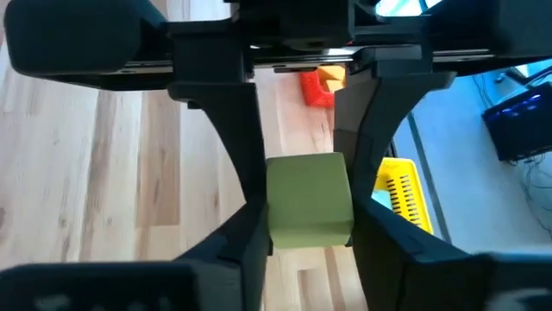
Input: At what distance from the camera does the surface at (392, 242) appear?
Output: 2.6 inches
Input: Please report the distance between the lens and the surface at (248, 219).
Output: 3.2 inches
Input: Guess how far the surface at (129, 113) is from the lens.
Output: 12.6 inches
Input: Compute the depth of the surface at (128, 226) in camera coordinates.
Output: 11.0 inches
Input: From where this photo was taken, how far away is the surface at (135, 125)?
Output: 12.6 inches
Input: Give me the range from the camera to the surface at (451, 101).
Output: 92.0 inches
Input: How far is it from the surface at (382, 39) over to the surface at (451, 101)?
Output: 103.9 inches
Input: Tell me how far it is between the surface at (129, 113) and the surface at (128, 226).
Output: 5.1 inches
